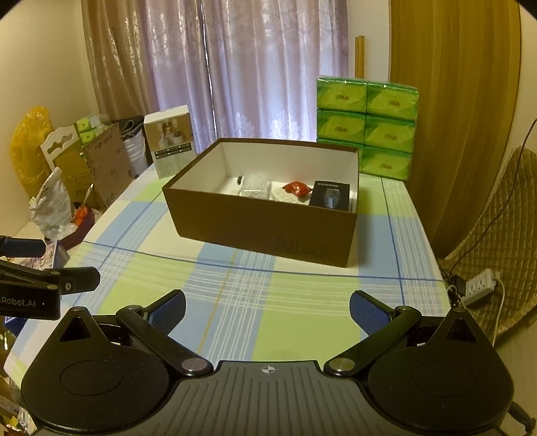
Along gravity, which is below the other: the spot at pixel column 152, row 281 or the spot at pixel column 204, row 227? The spot at pixel column 152, row 281 is lower.
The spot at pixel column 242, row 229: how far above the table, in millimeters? It's 50 millimeters up.
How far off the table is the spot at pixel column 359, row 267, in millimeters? It's 0 millimeters up.
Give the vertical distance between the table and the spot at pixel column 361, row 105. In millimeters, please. Its height is 186 millimeters.
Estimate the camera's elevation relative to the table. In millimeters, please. It's 332 millimeters up.
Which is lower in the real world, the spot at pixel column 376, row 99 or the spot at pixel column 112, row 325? It's the spot at pixel column 376, row 99.
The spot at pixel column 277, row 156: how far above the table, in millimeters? Its height is 73 millimeters.
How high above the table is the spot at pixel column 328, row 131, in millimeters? Its height is 105 millimeters.
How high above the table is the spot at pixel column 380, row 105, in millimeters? It's 194 millimeters up.
